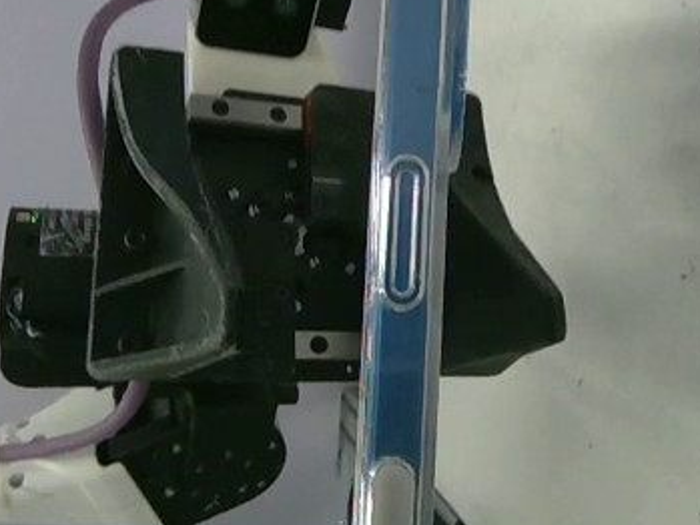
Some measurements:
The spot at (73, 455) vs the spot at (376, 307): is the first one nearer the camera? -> No.
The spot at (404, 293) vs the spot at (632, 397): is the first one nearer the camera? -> Yes.
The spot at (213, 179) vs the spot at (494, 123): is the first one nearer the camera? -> Yes.
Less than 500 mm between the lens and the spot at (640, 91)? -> Yes.
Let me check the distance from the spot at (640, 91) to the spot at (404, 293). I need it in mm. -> They're about 272 mm apart.
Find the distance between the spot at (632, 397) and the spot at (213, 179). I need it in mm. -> My estimate is 226 mm.
